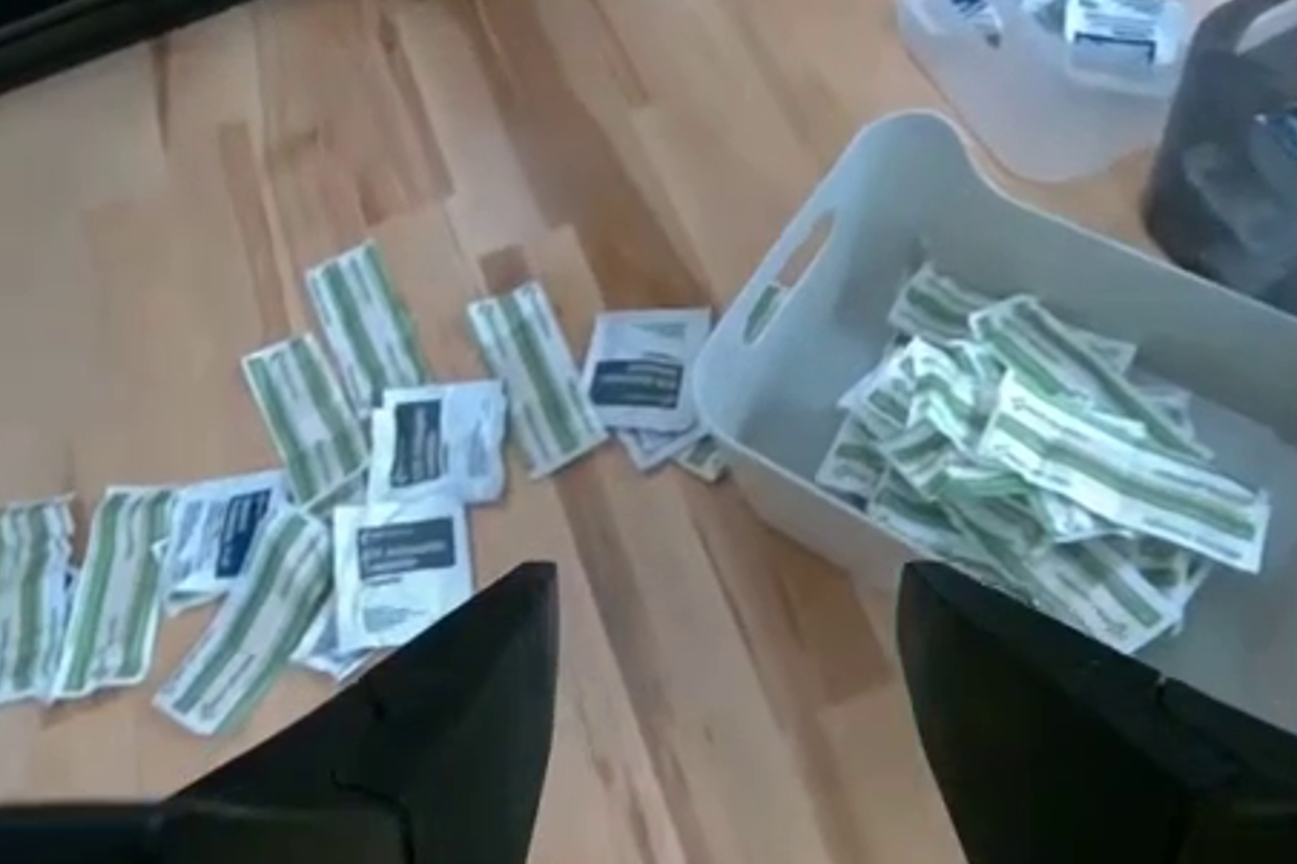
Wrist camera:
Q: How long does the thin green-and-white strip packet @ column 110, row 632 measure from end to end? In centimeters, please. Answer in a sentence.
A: Physically, the thin green-and-white strip packet @ column 110, row 632 is about 8.1 cm in length.
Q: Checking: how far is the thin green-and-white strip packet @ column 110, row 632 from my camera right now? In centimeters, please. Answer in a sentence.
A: The camera depth at the thin green-and-white strip packet @ column 110, row 632 is 36.1 cm.
